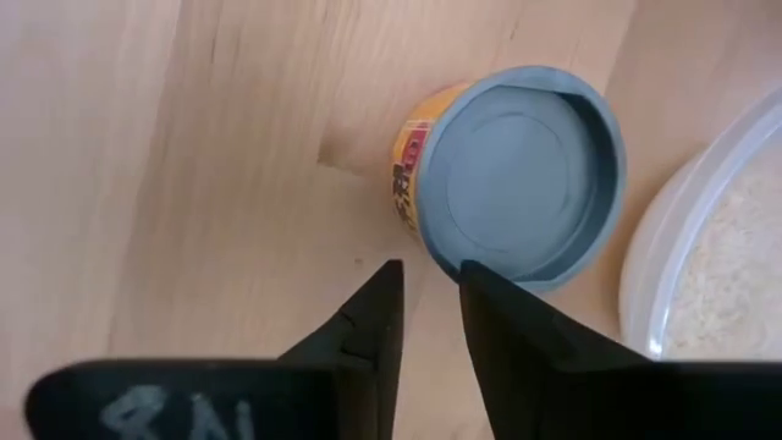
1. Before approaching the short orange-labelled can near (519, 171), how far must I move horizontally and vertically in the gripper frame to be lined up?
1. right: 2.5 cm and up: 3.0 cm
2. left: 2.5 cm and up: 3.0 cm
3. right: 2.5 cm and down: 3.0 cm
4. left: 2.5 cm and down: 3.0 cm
1
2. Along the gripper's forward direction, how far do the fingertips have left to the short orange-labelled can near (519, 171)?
1.0 cm.
